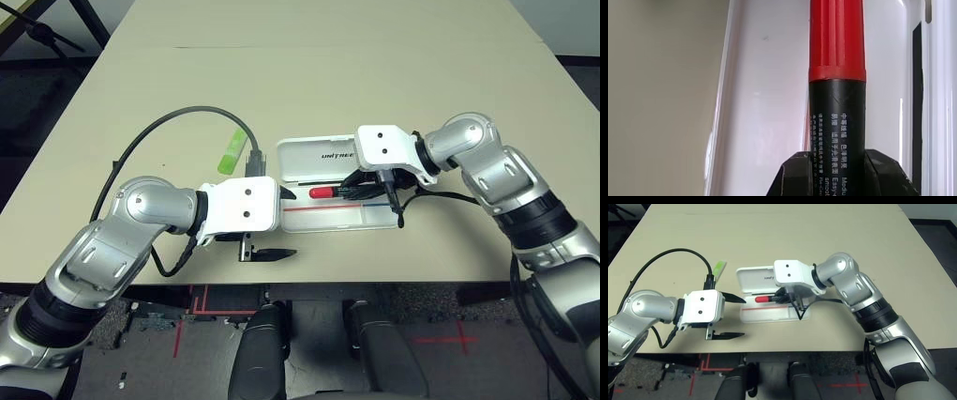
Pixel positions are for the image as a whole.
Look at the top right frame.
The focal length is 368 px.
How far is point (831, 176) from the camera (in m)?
0.106
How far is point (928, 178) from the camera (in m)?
0.149
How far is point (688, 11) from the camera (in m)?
0.164
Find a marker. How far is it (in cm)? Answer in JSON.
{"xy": [837, 60], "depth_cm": 11.1}
